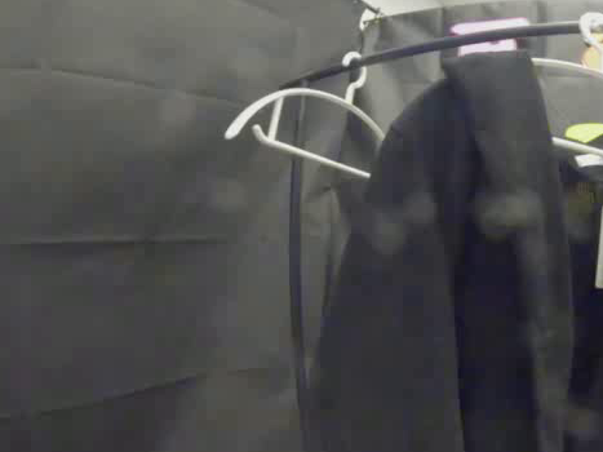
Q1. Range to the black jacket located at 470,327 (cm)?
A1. 29.3

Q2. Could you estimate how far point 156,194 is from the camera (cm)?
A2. 95.2

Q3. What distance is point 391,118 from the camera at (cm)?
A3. 126.2

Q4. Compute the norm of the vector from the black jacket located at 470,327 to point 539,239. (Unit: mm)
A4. 97

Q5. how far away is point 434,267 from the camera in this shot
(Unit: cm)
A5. 29.1

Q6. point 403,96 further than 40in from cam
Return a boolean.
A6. true

